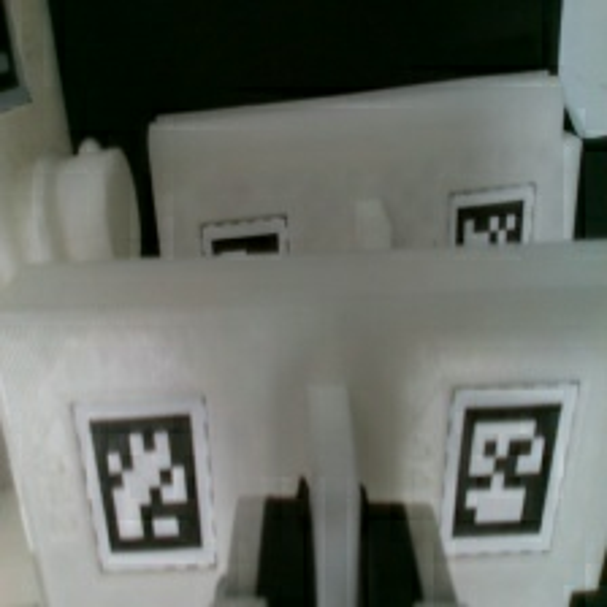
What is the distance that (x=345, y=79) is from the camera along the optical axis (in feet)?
0.427

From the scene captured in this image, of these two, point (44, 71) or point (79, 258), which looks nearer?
point (79, 258)

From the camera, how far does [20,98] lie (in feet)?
0.357

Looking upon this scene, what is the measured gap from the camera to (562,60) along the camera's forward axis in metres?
0.130

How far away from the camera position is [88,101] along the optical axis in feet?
0.425

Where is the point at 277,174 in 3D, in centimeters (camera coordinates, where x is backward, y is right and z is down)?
(-12.5, -0.9, -2.0)

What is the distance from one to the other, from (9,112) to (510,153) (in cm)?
13.3

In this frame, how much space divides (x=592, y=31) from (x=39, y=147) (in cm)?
16.0

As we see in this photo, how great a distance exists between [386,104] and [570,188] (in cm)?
5.8

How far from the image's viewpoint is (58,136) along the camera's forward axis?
0.125 meters

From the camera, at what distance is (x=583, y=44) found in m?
0.130

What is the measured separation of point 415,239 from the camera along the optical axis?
0.422ft

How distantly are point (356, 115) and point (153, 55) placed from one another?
0.200ft

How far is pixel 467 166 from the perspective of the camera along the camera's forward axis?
12.5 centimetres

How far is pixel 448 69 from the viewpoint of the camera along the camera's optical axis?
130mm

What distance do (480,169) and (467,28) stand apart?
25mm

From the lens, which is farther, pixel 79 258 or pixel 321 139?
pixel 321 139

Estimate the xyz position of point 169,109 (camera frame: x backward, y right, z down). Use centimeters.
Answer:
(-13.1, -4.2, -3.2)

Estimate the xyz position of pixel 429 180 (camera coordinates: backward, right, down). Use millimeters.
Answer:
(-125, 36, -20)

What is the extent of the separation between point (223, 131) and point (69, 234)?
0.043m
